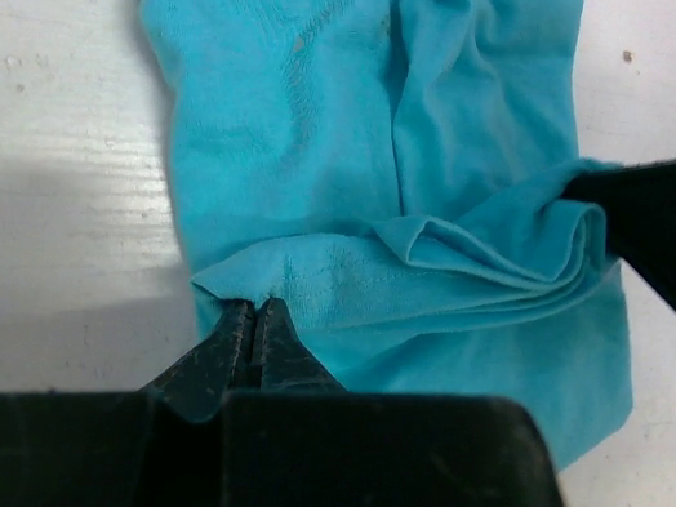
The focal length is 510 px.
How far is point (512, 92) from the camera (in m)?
0.205
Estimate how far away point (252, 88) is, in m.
0.165
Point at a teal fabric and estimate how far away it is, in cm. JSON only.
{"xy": [376, 151], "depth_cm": 18.4}
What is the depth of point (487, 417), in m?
0.034
